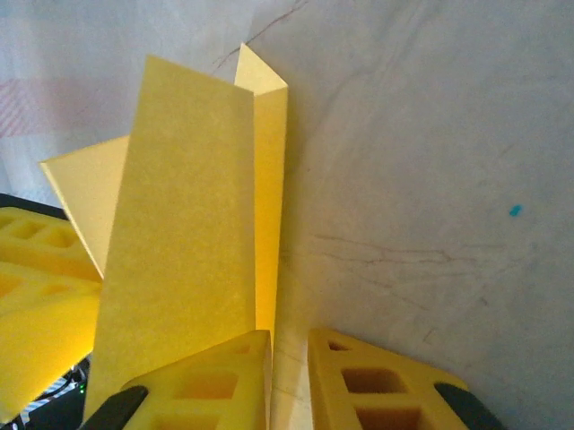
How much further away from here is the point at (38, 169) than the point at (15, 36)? About 77 millimeters
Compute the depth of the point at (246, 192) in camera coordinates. About 72 millimeters
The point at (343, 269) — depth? About 80 millimeters
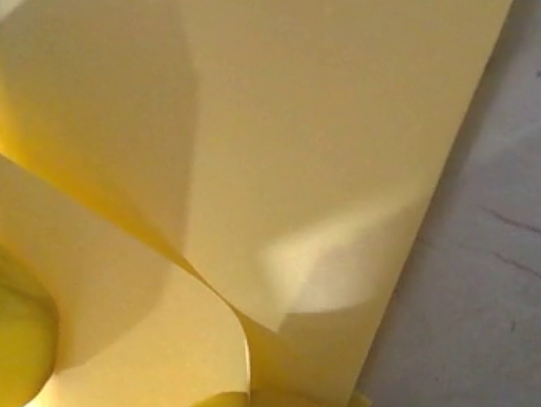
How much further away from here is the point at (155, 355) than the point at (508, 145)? About 31 millimeters
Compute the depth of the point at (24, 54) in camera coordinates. About 116 millimeters
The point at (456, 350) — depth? About 79 millimeters
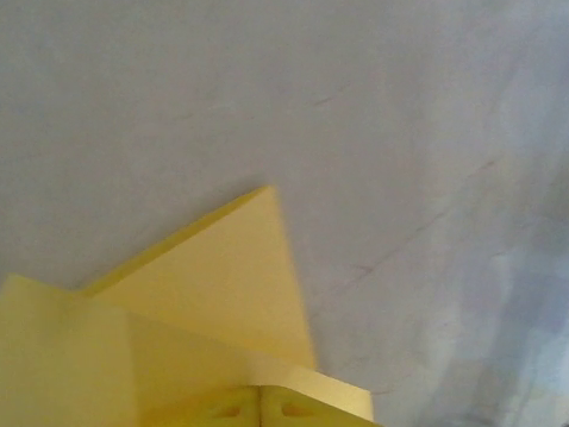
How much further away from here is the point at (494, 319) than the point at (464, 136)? About 51 millimeters
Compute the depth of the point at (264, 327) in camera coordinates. About 107 millimeters
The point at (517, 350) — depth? About 270 millimeters
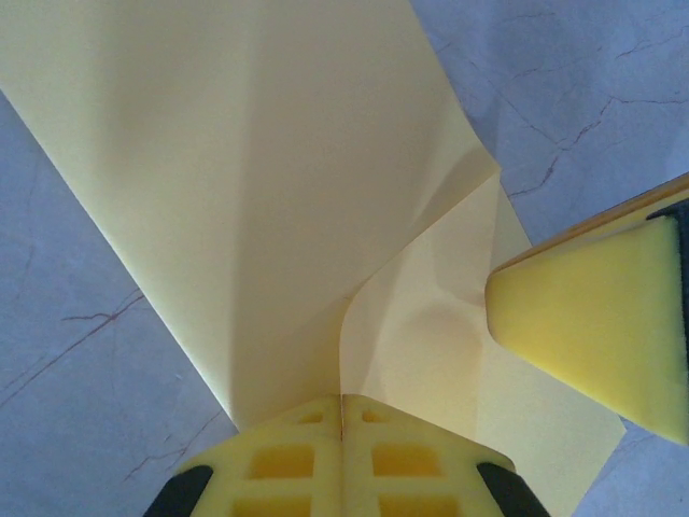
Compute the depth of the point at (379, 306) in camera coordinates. About 102 millimeters
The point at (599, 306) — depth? About 70 millimeters
